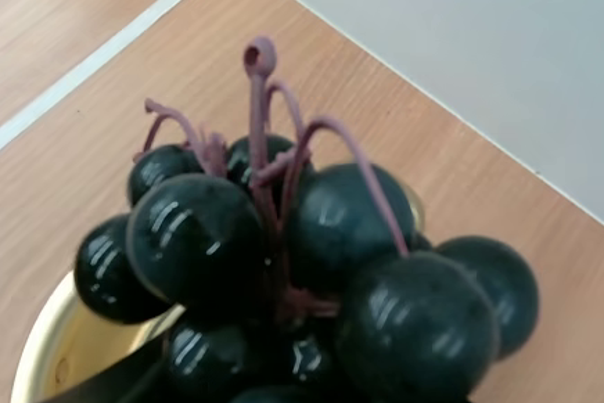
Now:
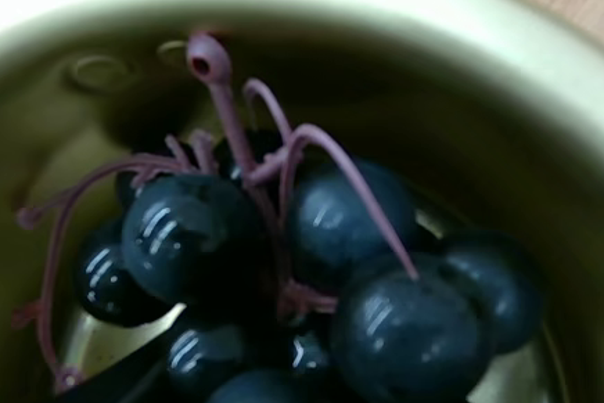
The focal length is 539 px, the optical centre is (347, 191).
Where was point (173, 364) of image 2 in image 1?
on the gripper
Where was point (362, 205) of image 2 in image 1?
moved
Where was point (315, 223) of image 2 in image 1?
moved
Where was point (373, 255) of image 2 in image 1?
on the gripper
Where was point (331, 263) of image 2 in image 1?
on the gripper
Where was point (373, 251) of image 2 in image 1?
on the gripper
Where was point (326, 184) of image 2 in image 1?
on the gripper
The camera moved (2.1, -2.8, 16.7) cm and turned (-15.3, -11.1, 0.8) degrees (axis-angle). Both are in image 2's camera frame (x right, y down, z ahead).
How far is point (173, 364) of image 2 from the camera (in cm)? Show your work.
Same point in image 1: it moves with the camera, so can't triangulate
Depth by eye ≈ 8.8 cm
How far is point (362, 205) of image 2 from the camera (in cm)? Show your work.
Same point in image 1: it moved, so can't triangulate
Depth by eye ≈ 8.5 cm
